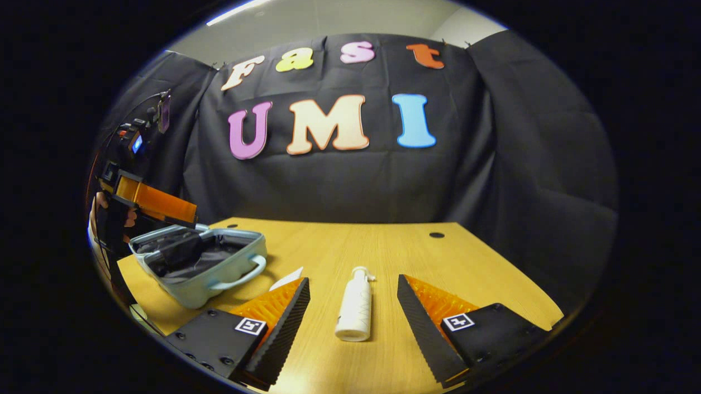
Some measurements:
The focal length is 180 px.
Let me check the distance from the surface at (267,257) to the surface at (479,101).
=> 134.7 cm
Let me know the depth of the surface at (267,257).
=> 43.8 cm
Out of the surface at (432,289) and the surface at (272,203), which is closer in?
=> the surface at (432,289)
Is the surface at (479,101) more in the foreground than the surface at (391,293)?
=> no
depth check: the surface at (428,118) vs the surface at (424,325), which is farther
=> the surface at (428,118)
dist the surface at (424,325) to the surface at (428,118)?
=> 92.6 cm
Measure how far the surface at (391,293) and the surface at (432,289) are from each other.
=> 21.8 cm
